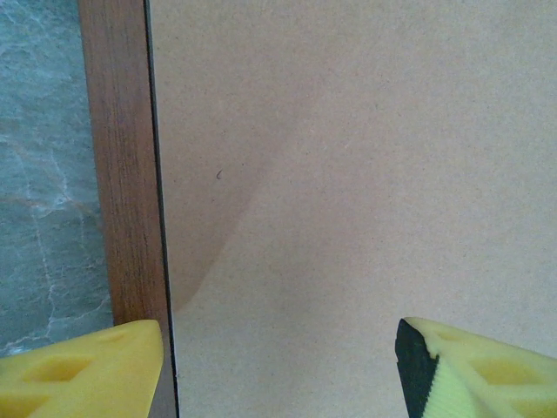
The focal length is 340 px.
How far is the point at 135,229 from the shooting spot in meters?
0.092

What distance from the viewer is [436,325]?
0.083 m

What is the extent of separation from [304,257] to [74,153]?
7.9 cm

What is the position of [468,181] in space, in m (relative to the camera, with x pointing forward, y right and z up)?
(0.145, 0.083, 0.012)

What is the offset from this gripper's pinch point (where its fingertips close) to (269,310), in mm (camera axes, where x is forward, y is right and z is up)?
(25, -3, 0)

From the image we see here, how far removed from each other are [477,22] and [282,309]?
0.130 m

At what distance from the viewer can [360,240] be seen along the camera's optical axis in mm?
129

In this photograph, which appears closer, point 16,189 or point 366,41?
point 16,189

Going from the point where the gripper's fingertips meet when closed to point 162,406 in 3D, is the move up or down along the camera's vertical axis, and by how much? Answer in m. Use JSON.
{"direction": "down", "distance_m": 0.028}

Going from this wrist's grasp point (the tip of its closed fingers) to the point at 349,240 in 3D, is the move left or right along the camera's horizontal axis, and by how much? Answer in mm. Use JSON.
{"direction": "right", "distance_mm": 27}

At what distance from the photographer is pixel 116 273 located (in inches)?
3.61

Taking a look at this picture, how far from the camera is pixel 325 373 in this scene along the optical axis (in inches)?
5.17

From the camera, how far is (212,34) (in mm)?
97

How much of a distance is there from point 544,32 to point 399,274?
0.386 feet

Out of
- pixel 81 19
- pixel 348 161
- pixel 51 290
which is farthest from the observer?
pixel 348 161

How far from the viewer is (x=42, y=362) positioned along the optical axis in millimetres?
70

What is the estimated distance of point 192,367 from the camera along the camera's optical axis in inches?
4.34

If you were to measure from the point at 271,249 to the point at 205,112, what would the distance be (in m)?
0.048

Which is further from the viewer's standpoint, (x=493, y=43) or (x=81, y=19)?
(x=493, y=43)

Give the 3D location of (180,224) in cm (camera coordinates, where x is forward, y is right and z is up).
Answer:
(10.3, -2.8, -0.4)

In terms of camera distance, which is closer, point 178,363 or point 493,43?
point 178,363

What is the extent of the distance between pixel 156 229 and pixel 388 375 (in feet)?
0.377

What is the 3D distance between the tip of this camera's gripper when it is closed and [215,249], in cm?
3.3

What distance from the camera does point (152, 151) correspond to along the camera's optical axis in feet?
0.302

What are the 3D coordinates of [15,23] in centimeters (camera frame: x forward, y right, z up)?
(8.9, -6.8, 4.9)

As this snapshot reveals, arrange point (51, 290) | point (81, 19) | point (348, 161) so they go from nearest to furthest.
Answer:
point (81, 19) → point (51, 290) → point (348, 161)

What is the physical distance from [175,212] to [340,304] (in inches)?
2.78
